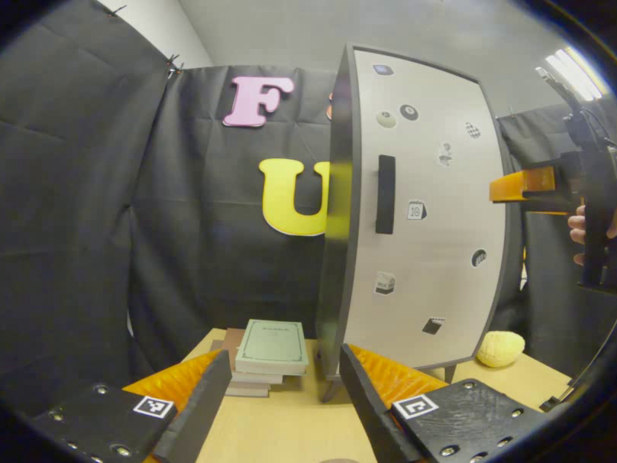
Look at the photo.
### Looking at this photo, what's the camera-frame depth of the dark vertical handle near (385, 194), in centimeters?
40.7 cm

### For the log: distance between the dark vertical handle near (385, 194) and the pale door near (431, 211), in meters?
0.113 m

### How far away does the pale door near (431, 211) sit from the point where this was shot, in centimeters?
43.1 cm

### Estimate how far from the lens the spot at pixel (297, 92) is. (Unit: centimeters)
97.3 cm

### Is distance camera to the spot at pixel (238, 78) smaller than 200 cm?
yes

